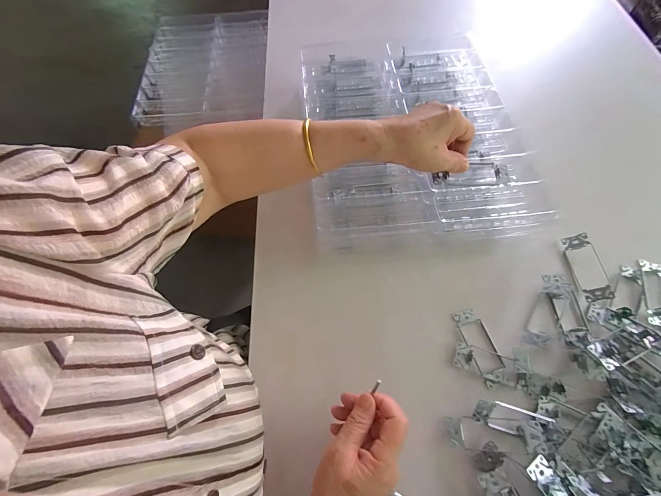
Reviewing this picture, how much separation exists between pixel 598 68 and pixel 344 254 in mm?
917

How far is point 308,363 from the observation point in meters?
0.438

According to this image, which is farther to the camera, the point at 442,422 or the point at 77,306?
the point at 442,422

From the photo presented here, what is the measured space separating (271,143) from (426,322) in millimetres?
324

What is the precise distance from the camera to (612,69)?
0.811 meters

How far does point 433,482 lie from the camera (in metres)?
0.370

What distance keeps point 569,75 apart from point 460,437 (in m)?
1.012

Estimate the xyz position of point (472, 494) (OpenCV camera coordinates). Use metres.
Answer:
(0.165, 0.287, 0.360)

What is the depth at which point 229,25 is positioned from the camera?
89.9cm

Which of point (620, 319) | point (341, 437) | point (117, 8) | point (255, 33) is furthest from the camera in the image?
point (117, 8)

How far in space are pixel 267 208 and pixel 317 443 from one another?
0.333 metres

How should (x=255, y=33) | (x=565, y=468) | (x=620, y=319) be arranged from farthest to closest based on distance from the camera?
1. (x=255, y=33)
2. (x=620, y=319)
3. (x=565, y=468)

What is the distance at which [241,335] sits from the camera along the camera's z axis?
49.6cm

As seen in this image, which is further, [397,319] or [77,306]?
[397,319]

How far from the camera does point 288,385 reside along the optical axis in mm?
418

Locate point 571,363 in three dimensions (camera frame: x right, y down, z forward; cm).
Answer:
(33.0, 15.9, 42.3)

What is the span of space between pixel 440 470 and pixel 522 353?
0.183 metres

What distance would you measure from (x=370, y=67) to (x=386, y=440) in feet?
2.034

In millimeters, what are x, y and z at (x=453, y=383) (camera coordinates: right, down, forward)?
(163, 180, 410)

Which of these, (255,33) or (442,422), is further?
(255,33)

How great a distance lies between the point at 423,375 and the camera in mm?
417

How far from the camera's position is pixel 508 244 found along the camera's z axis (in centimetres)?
48.4

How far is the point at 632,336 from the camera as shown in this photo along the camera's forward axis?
42.2 centimetres
